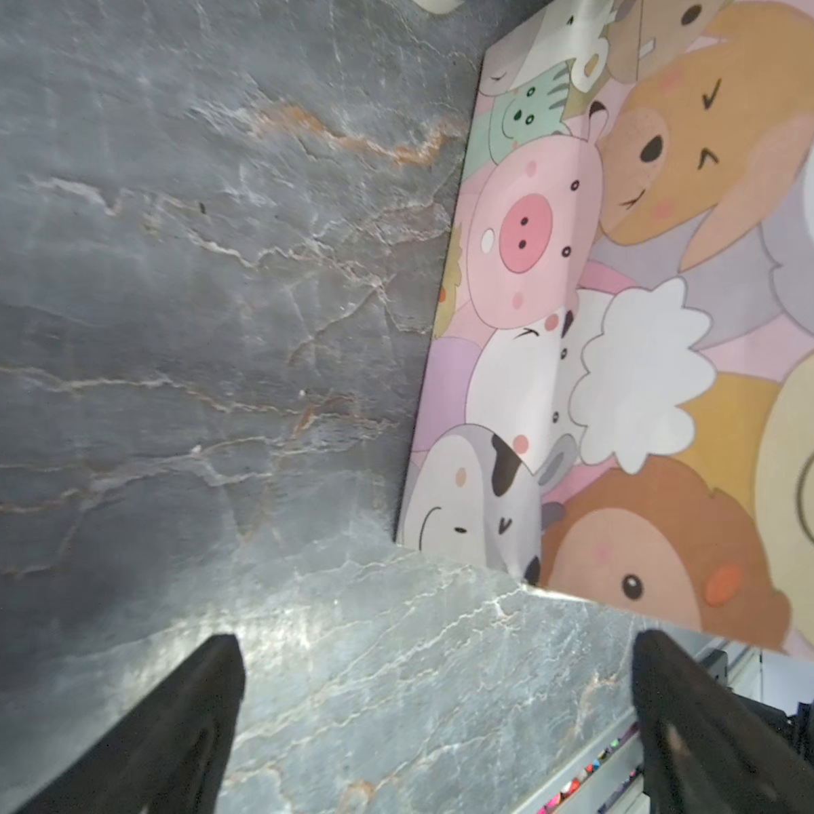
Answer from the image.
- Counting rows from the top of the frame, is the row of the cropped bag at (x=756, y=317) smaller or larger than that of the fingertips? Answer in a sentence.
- The row number is smaller for the cropped bag at (x=756, y=317).
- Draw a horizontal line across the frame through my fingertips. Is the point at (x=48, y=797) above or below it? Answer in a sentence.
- The point at (x=48, y=797) appears below the fingertips in the frame.
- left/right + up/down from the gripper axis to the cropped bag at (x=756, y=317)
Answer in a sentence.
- You'd move 72 mm right and 58 mm up.
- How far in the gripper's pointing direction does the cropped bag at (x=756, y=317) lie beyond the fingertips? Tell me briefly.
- Close to 35 mm.
